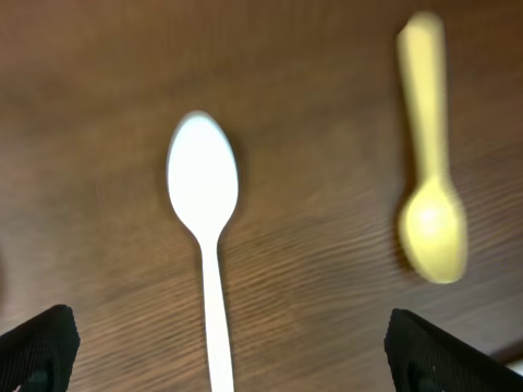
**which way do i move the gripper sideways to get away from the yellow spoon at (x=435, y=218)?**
left

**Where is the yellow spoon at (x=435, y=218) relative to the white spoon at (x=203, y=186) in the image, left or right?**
right

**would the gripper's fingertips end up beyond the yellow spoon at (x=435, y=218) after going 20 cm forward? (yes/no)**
yes

